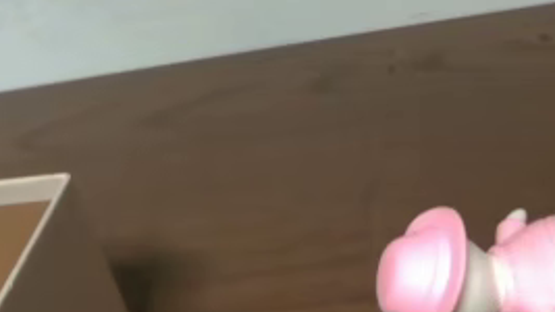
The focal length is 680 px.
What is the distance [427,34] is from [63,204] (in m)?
0.403

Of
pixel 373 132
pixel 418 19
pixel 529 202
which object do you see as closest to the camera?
pixel 529 202

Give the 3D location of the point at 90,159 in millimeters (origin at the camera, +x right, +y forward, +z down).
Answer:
(-140, 517, 2)

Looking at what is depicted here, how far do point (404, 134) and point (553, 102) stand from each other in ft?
0.357

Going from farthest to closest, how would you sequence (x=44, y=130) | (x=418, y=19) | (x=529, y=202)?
(x=418, y=19) → (x=44, y=130) → (x=529, y=202)

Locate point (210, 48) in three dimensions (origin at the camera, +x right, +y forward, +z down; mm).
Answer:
(-60, 627, -99)

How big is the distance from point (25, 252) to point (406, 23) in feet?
1.465

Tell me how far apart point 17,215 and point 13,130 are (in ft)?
0.994

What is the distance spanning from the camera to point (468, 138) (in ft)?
1.473

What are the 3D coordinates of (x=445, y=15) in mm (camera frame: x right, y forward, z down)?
(155, 610, -129)

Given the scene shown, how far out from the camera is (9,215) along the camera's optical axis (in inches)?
11.97

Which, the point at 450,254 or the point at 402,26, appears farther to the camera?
the point at 402,26

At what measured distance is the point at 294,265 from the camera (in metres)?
0.377

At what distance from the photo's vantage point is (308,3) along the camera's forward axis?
1.979 feet

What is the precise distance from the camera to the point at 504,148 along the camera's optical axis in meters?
0.432

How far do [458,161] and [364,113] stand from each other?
0.094 metres

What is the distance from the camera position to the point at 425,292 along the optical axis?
27.9 cm

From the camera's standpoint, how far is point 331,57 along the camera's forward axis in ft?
1.949

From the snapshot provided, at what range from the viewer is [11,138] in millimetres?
571

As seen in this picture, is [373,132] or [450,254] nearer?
[450,254]

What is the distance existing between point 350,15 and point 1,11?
30.8cm

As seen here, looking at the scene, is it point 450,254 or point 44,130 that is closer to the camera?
point 450,254

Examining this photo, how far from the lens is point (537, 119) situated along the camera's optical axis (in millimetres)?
452
